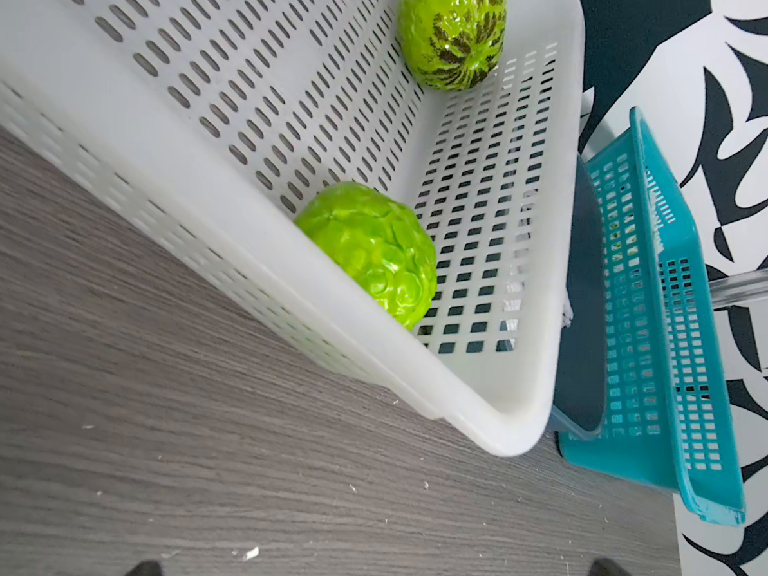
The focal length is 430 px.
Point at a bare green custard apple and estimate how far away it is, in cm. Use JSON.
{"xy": [452, 6], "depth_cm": 27.3}
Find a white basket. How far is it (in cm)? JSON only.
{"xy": [208, 92], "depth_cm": 20.5}
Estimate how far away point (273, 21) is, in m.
0.242
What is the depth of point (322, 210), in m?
0.179
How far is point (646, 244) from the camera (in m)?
0.372
